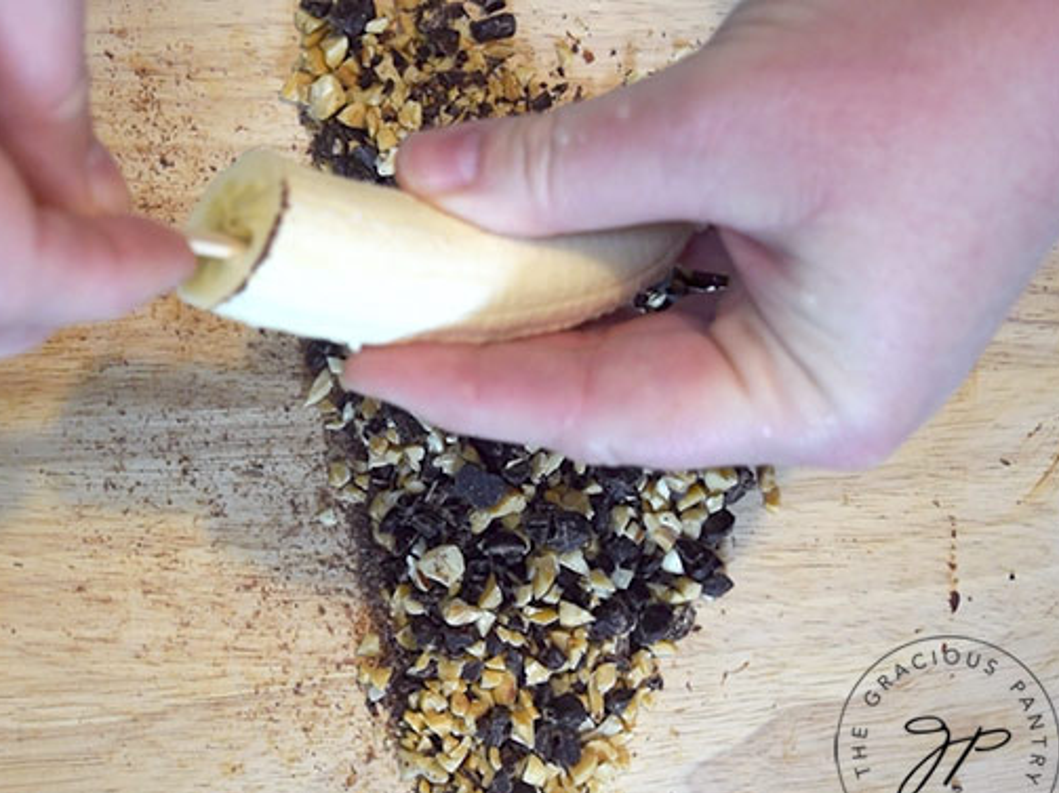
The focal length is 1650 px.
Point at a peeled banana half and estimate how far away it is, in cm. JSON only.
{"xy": [398, 263], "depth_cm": 31.3}
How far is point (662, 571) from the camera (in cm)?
40.5
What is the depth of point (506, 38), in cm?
41.3
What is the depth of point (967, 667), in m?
0.414
